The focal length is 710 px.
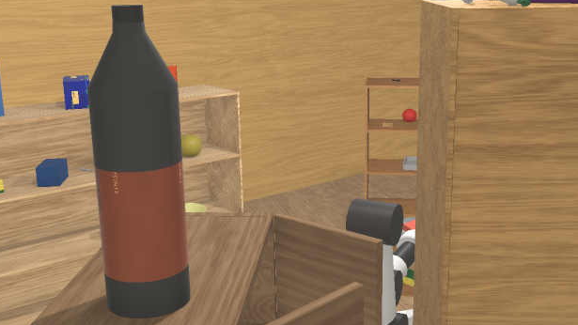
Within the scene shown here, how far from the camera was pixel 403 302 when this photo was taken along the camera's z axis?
290.0cm

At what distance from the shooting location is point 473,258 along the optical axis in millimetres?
829

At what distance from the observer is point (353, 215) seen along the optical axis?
1113 mm

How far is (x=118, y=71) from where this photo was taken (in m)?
0.676

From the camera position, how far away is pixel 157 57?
2.289 ft

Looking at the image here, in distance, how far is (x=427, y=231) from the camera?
95.4 cm

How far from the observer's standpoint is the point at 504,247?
82.4 cm

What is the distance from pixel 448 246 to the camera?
2.722 ft

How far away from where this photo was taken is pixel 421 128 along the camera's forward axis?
39.13 inches
